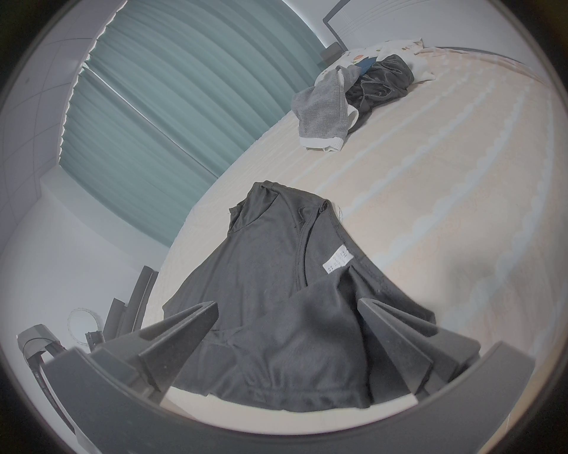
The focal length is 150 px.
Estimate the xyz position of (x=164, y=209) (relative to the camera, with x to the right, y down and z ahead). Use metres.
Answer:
(-1.565, -0.240, 1.693)

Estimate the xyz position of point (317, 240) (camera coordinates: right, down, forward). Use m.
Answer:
(0.043, 0.017, 0.190)

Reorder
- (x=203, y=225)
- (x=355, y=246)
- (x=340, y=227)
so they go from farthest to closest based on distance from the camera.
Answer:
(x=203, y=225) → (x=340, y=227) → (x=355, y=246)

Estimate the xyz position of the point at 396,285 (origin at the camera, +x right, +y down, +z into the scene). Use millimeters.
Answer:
(94, 49, 105)

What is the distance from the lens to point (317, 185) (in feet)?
0.832

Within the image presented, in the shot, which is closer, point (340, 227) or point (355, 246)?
point (355, 246)

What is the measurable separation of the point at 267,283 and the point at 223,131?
1604 millimetres

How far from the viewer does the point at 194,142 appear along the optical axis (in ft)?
4.261

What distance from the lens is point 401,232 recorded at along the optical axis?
12.5 centimetres

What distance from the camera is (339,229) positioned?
0.175 meters

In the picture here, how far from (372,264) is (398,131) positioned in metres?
0.229

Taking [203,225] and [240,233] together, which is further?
[203,225]

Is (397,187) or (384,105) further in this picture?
(384,105)

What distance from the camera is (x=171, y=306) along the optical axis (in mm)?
395

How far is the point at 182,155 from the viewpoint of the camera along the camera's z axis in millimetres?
1341

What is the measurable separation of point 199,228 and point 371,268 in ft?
2.368

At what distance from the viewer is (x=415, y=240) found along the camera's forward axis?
11.2 centimetres

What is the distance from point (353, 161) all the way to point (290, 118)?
0.752 m

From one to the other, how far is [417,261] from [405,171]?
0.380 feet

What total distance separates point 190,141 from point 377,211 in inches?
69.26

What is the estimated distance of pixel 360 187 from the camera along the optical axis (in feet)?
0.620

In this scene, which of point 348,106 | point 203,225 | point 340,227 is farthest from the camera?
point 203,225

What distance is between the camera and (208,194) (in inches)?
44.76
